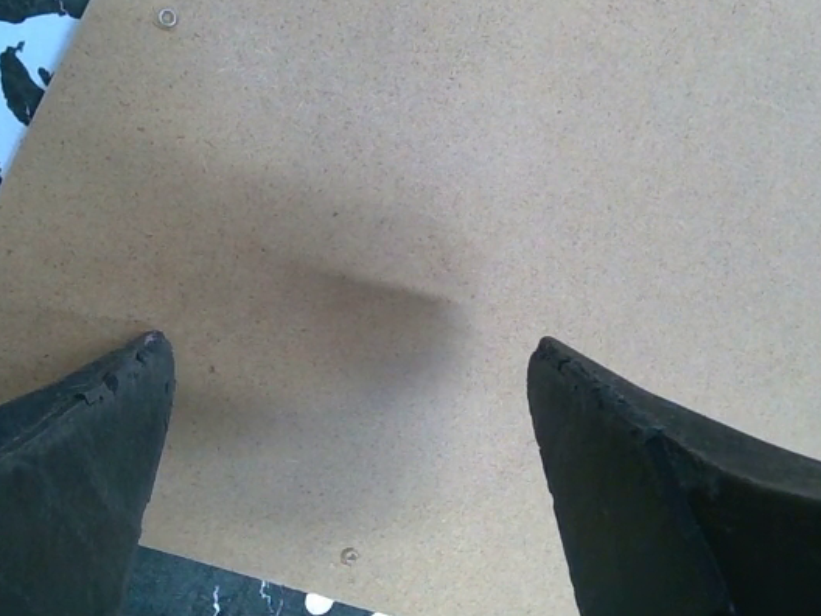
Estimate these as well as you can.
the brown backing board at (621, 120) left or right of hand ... Right
